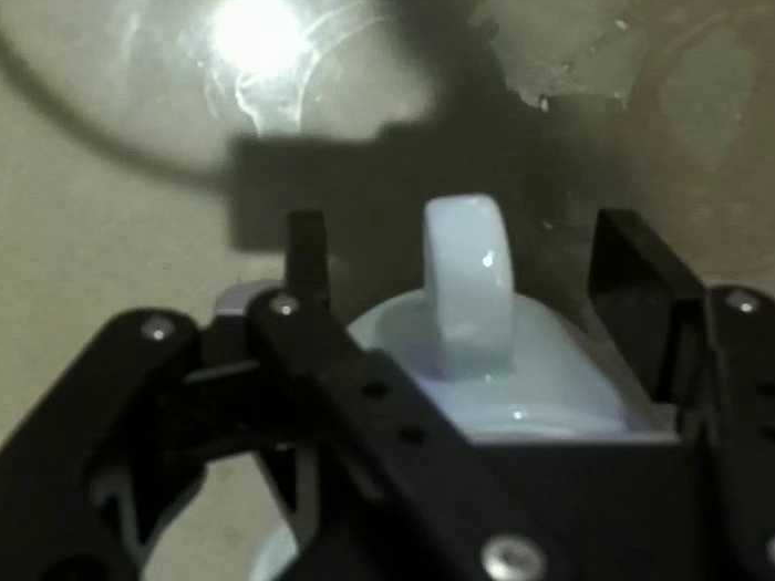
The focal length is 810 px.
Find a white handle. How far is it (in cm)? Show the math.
Position in the image: (468, 272)
Edges: (458, 196), (480, 374)
Size in pixels = √((480 - 458)² + (374 - 196)²) = 179 px
Physical size ≈ 3.1 cm
Depth = focal length · physical size / size in pixels = 810 · 3.1 / 179 = 14.0 cm
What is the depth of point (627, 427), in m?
0.130
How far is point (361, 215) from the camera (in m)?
0.193
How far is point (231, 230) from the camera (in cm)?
19.6
